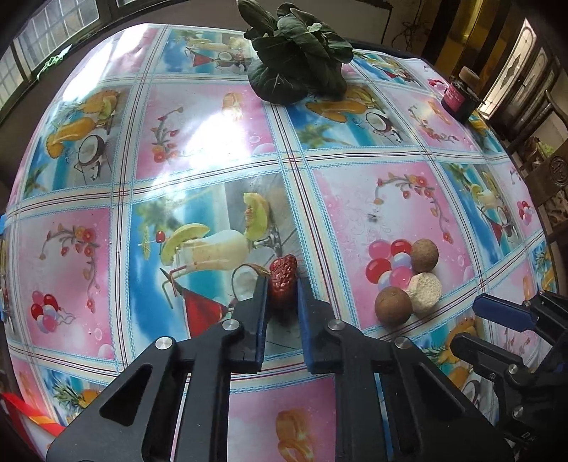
Q: How far apart, point to point, are the spot at pixel (x=427, y=289) and the spot at pixel (x=194, y=200)? Use metres. Just the number.
A: 0.176
Q: what is distance of the table @ (x=199, y=135) to the camera
Use metres. Just the number.
A: 0.178
Q: The spot at pixel (x=353, y=315) — depth? Use metres. Just the number.
A: 0.125
Q: Tell me the distance from the viewpoint to the wrinkled red date @ (x=283, y=279). Use metres. Just the number.
A: 0.119
Q: Compared to the spot at pixel (x=427, y=289), how much farther from the lens is the spot at pixel (x=409, y=141)? Use metres. Just the number.
A: 0.073
